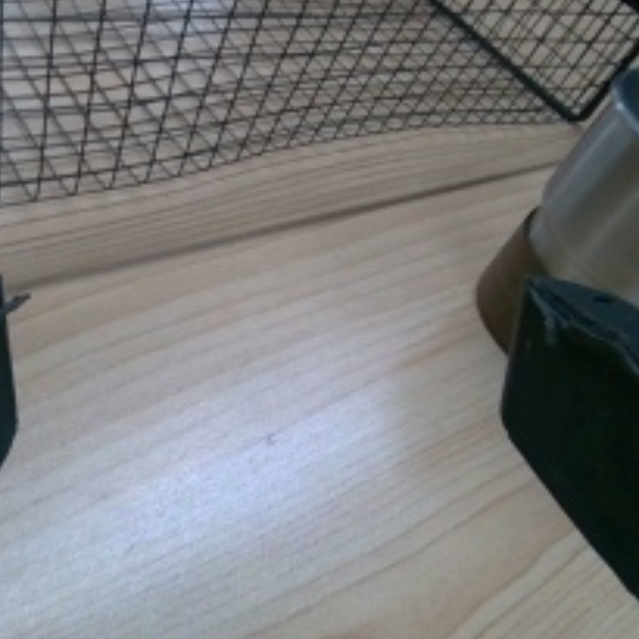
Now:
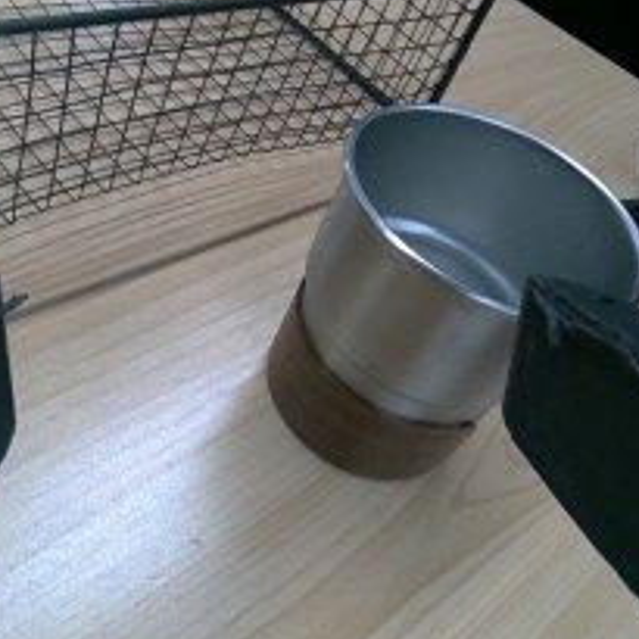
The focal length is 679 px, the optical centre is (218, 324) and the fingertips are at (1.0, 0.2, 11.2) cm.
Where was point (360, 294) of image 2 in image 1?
[619, 208]
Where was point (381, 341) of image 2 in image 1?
[626, 251]
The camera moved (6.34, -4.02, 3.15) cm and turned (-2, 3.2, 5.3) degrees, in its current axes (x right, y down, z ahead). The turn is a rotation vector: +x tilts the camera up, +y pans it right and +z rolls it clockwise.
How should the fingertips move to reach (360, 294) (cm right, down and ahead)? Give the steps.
Match in image 1: (619, 208)
Lens distortion: small
With the camera's turn undone = (619, 208) rotated by (2, -3.2, -5.3) degrees = (559, 153)
Parallax in x = 559 - 360 = 199 px
Pixels from centre = 559 - 218 = 341 px
Depth = (focal length × move right - pixels from centre × move ahead) / parallax = (679 × 6.34 - 341 × 3.15) / 199 = (4304.86 - 1074.15) / 199 = 3230.71 / 199 = 16.2 cm
Right of the camera = (x - centre x) × depth / focal length = (360 - 218) × 16.2 / 679 = 3.4 cm
Down from the camera = (y - centre y) × depth / focal length = (294 - 324) × 16.2 / 679 = -0.7 cm
Offset = (right, down, depth) - fingertips = (3.4, -0.7, 16.2) - (1.0, 0.2, 11.2) = (2.4, -0.9, 5.0) cm
Between the fingers? no
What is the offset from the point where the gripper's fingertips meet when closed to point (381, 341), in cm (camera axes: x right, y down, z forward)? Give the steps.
Match in image 1: (626, 251)
Lens distortion: small
With the camera's turn undone = (626, 251) rotated by (2, -3.2, -5.3) degrees = (569, 195)
Parallax in x = 569 - 381 = 188 px
Pixels from centre = 569 - 218 = 351 px
Depth = (focal length × move right - pixels from centre × move ahead) / parallax = (679 × 6.34 - 351 × 3.15) / 188 = (4304.86 - 1105.65) / 188 = 3199.21 / 188 = 17.0 cm
Right of the camera = (x - centre x) × depth / focal length = (381 - 218) × 17.0 / 679 = 4.1 cm
Down from the camera = (y - centre y) × depth / focal length = (341 - 324) × 17.0 / 679 = 0.4 cm
Offset = (right, down, depth) - fingertips = (4.1, 0.4, 17.0) - (1.0, 0.2, 11.2) = (3.1, 0.2, 5.8) cm
Between the fingers? no
